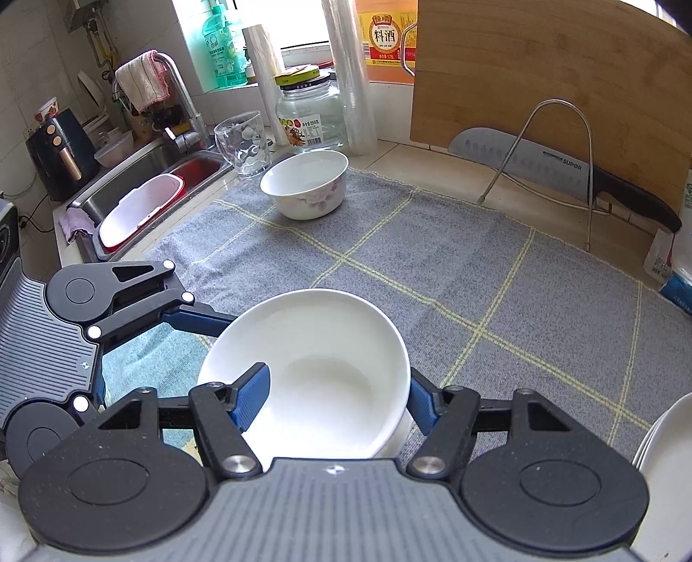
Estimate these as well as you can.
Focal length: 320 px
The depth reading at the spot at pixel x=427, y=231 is 33.8 cm.
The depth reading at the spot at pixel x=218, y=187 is 50.4 cm.
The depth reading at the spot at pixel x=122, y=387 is 27.0 cm.
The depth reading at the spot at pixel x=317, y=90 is 42.1 cm.
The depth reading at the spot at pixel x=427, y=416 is 9.8 cm.
